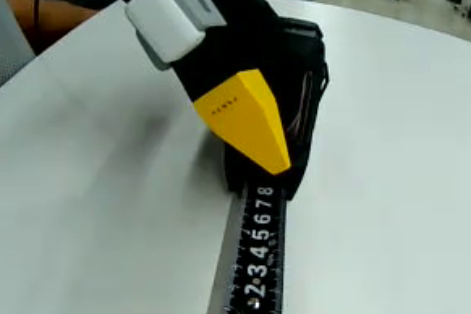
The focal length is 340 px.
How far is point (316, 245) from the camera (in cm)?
17.4
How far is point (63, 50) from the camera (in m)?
0.32
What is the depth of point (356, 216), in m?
0.19
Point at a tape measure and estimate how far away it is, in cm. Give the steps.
Pixel: (254, 284)
Edges: (236, 261), (283, 264)
Size in the image = √((283 − 236)² + (264 − 261)²) = 47 px
Actual size ≈ 1.9 cm
Distance = focal length × actual size / size in the image = 340 × 1.9 / 47 = 13.7 cm
